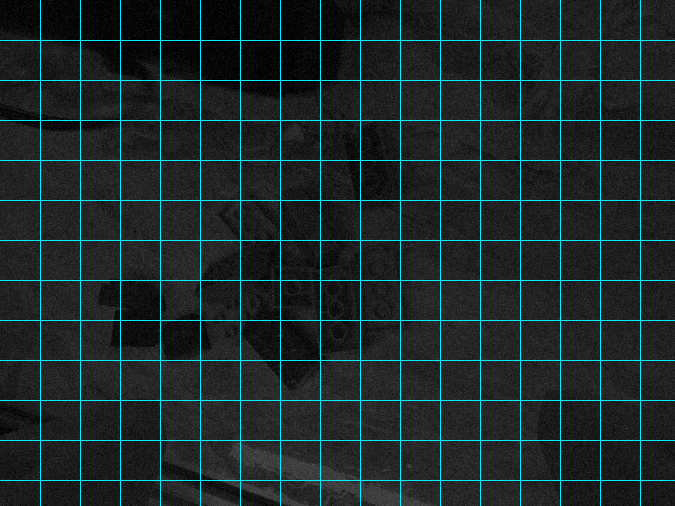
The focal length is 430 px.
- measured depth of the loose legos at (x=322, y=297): 13.1 in.
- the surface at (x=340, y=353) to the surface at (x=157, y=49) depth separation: 4.0 in.
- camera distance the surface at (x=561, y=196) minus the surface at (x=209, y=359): -2.3 in.
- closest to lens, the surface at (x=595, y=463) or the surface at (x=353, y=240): The surface at (x=595, y=463).
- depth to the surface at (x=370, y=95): 14.7 in.
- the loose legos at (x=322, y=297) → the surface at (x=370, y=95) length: 7.1 in.
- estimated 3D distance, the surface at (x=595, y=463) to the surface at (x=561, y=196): 10.7 in.
